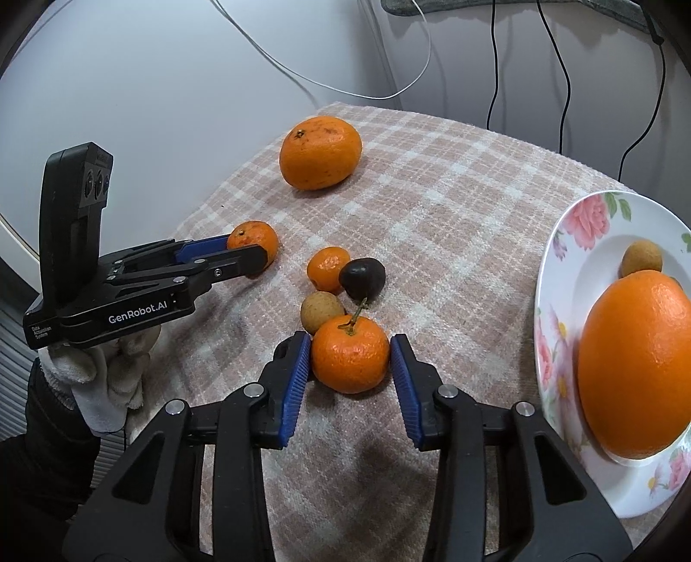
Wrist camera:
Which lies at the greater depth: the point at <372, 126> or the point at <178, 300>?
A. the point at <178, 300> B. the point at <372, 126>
B
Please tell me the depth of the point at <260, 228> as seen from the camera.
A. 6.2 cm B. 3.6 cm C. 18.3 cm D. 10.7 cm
C
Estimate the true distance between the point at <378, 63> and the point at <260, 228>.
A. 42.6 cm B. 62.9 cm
A
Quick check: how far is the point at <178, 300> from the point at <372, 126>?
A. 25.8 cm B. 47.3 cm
A
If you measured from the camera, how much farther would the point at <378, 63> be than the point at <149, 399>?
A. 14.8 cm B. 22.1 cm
B
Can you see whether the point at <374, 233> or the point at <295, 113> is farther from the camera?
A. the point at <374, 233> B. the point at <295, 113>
B
